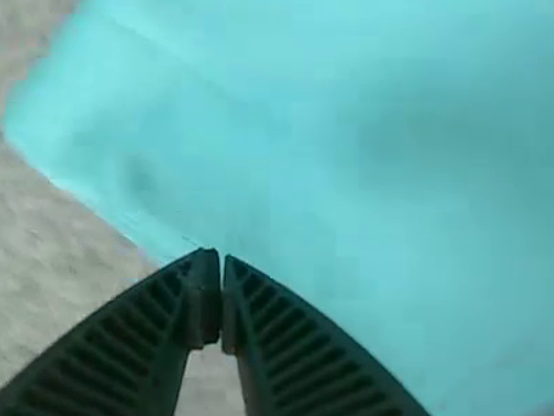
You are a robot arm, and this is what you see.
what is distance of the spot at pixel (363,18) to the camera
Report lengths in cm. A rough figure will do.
About 17 cm
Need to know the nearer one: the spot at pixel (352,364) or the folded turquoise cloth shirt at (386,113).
The spot at pixel (352,364)
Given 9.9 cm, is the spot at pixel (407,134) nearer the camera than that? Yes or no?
No
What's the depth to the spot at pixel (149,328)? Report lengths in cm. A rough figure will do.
About 11 cm
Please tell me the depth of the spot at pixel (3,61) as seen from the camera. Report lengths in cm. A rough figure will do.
About 17 cm
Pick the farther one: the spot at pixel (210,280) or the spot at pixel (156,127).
The spot at pixel (156,127)
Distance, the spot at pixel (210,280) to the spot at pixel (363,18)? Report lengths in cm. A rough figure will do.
About 9 cm
